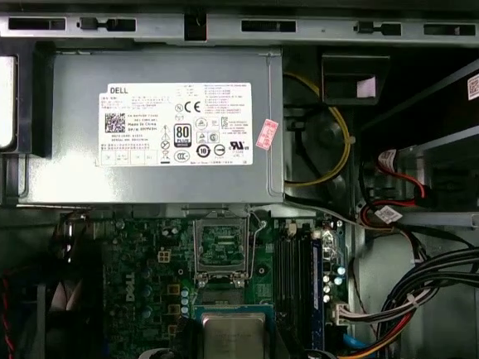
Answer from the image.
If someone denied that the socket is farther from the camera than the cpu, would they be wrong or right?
wrong
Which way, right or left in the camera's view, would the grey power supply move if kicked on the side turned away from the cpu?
right
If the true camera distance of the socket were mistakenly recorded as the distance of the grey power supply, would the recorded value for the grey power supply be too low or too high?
too high
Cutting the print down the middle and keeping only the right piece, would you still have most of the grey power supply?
no
